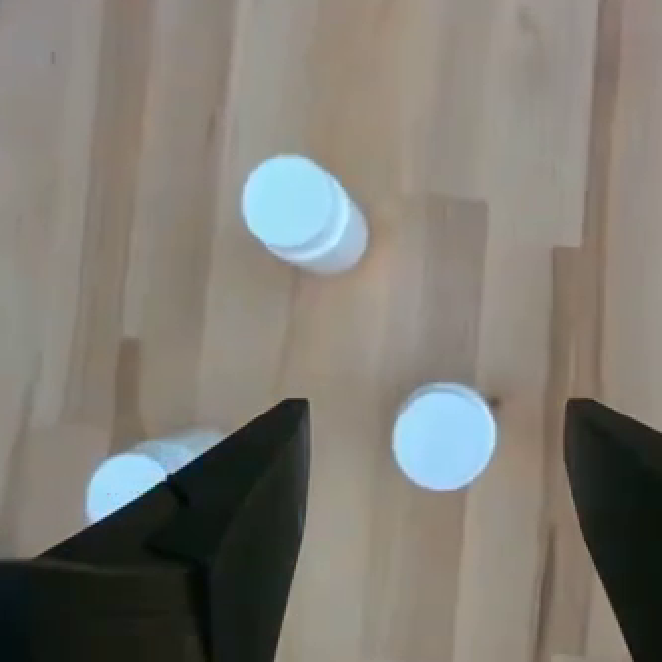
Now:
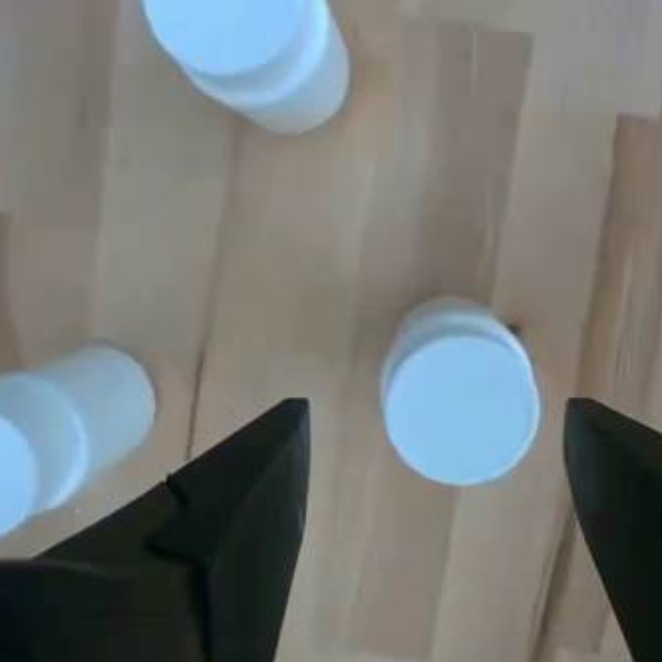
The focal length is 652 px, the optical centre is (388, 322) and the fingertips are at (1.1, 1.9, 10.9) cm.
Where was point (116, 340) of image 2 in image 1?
[212, 424]
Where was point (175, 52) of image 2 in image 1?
[259, 234]
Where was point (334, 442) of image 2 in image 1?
[371, 495]
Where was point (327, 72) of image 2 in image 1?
[351, 235]
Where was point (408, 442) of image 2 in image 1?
[412, 463]
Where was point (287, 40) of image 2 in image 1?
[325, 217]
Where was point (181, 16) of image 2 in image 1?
[264, 212]
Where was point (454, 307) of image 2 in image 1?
[445, 386]
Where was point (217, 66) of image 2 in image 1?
[283, 239]
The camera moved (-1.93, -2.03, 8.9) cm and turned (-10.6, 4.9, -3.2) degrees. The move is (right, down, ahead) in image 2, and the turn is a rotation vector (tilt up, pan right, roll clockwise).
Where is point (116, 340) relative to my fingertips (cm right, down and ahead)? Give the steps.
In image 1: (212, 424)
Lens distortion: small
Without the rotation = (212, 424) rotated by (10.6, -4.9, 3.2) degrees = (151, 292)
Shift in y = 292 - 340 = -48 px
Pixels from centre = 292 - 322 = -30 px
Depth = (focal length × move down - pixels from centre × move ahead) / shift = (652 × (-2.03) - (-30) × 8.9) / (-48) = (-1323.56 - (-267)) / (-48) = -1056.56 / (-48) = 22.0 cm
Right of the camera = (x - centre x) × depth / focal length = (116 - 388) × 22.0 / 652 = -9.2 cm
Down from the camera = (y - centre y) × depth / focal length = (340 - 322) × 22.0 / 652 = 0.6 cm
From the fingertips = (right, down, depth) - fingertips = (-9.2, 0.6, 22.0) - (1.1, 1.9, 10.9) = (-10.3, -1.3, 11.1) cm
Would closing now pinch that exact spot? no
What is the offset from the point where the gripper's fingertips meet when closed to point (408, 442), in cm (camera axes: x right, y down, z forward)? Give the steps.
In image 1: (412, 463)
Lens distortion: small
Without the rotation = (412, 463) rotated by (10.6, -4.9, 3.2) degrees = (352, 340)
Shift in y = 340 - 442 = -102 px
Pixels from centre = 340 - 322 = 18 px
Depth = (focal length × move down - pixels from centre × move ahead) / shift = (652 × (-2.03) - 18 × 8.9) / (-102) = (-1323.56 - 160.2) / (-102) = -1483.76 / (-102) = 14.5 cm
Right of the camera = (x - centre x) × depth / focal length = (408 - 388) × 14.5 / 652 = 0.4 cm
Down from the camera = (y - centre y) × depth / focal length = (442 - 322) × 14.5 / 652 = 2.7 cm
From the fingertips = (right, down, depth) - fingertips = (0.4, 2.7, 14.5) - (1.1, 1.9, 10.9) = (-0.7, 0.8, 3.6) cm
Would closing now pinch that exact spot? no
